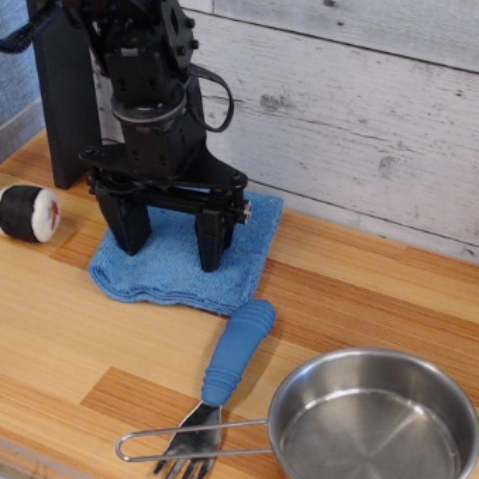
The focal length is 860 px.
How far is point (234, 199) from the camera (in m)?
0.48
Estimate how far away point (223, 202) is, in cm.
48.1
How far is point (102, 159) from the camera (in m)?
0.49
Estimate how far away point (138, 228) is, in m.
0.53
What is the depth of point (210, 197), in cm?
48.1
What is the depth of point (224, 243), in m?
0.52
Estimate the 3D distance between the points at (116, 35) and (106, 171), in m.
0.09
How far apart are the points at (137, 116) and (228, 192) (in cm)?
7.1
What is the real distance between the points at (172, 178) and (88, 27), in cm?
9.3
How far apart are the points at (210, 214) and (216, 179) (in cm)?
2.0
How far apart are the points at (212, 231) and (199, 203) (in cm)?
1.8
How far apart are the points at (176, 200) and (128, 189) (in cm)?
3.1
